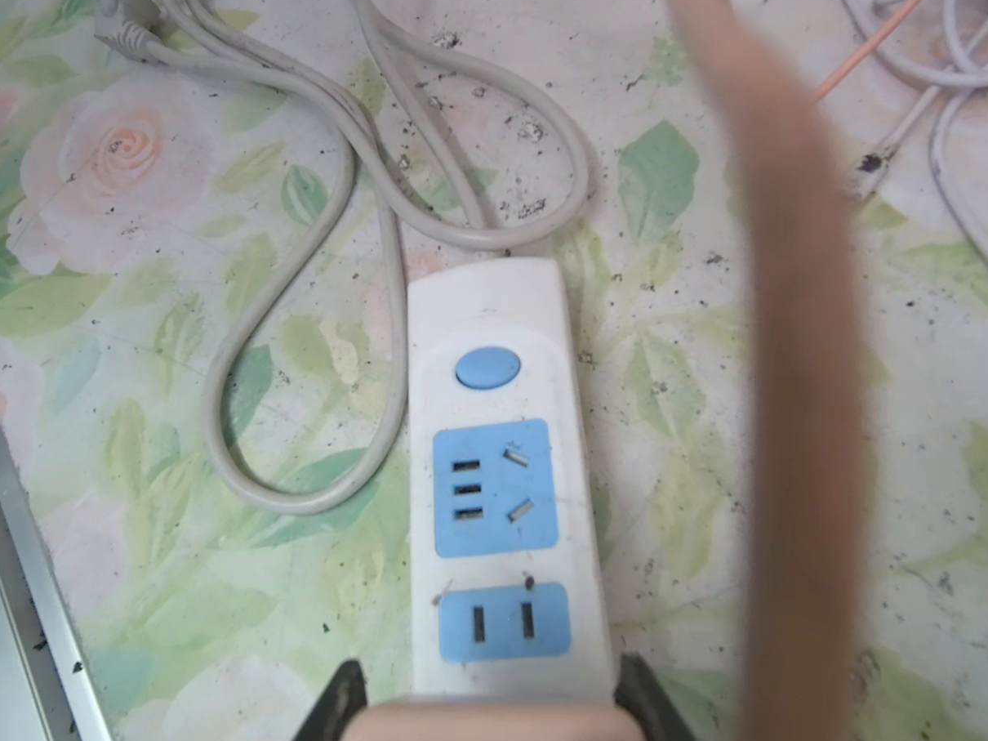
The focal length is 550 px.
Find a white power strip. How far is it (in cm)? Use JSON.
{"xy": [510, 635], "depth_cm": 13.9}
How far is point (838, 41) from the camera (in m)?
0.224
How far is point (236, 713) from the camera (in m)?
0.171
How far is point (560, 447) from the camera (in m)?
0.155
